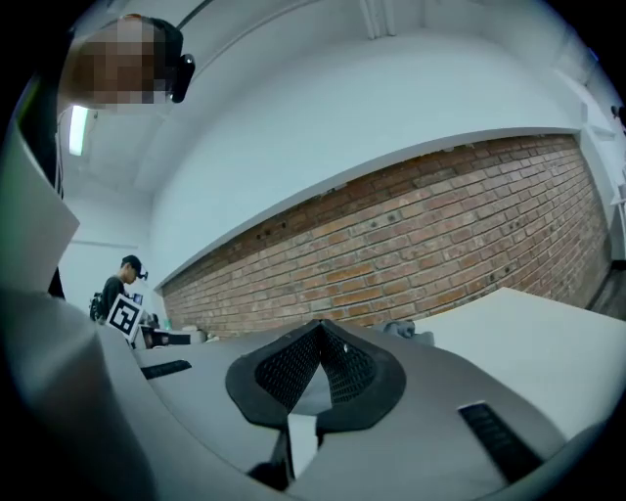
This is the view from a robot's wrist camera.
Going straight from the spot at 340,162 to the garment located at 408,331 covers 67.4 centimetres.
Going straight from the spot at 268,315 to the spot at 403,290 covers 74.7 centimetres.
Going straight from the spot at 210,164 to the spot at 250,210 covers 74.7 centimetres.
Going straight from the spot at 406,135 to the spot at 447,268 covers 59.8 centimetres.
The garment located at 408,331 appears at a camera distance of 38.1 centimetres.
